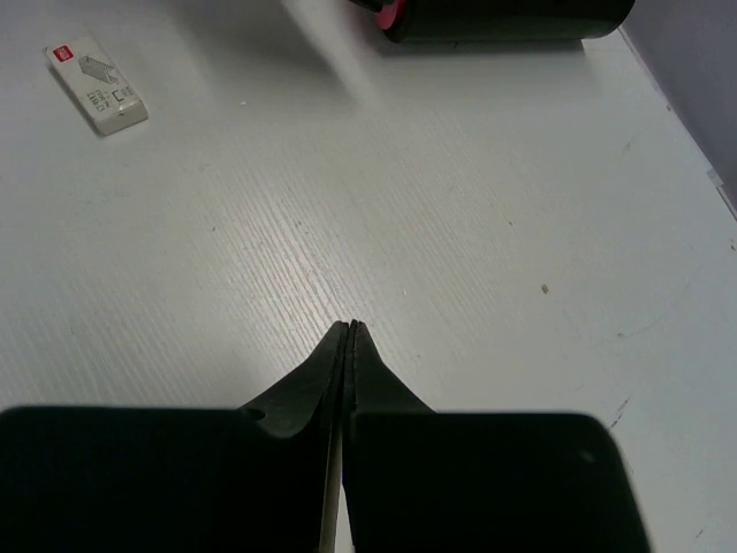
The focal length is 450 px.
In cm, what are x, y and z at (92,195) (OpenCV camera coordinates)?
(-16.4, -5.2, 26.5)

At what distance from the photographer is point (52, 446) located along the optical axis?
1.27 inches

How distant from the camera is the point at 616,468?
0.03 meters

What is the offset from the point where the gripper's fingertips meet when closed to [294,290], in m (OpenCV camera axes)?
(-0.041, -0.012, 0.136)

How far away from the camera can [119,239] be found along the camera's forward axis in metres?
0.26

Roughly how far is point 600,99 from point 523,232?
155 millimetres

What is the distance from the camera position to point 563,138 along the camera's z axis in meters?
0.37

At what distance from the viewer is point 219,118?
29.5 centimetres

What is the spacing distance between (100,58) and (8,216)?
0.350ft

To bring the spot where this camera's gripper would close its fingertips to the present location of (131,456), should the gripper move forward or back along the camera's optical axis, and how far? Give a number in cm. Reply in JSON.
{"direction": "back", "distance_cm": 11.8}

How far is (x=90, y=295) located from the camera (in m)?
0.25

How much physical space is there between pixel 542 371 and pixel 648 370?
0.10 metres

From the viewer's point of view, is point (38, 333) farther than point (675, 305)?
No

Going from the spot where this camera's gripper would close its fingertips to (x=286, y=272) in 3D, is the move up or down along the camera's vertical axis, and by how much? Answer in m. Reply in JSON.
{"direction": "up", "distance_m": 0.023}

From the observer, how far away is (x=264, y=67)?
1.017 ft

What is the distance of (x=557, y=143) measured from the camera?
36.6 cm

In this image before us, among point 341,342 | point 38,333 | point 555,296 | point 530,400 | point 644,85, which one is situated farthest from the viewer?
point 644,85

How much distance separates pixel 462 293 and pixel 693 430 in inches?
8.58

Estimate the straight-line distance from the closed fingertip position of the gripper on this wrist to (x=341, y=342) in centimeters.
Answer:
2.6

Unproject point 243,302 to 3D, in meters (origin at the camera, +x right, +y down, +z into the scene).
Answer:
(-0.077, 0.012, 0.276)

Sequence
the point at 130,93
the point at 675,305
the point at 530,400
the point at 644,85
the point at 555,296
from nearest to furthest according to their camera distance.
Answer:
the point at 130,93
the point at 530,400
the point at 555,296
the point at 675,305
the point at 644,85

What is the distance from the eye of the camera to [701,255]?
38.5 centimetres

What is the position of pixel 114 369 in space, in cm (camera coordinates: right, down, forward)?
(-14.2, 4.8, 25.0)

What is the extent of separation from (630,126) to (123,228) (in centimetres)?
40.9

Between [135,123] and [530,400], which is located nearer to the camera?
[135,123]

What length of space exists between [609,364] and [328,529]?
0.32 meters
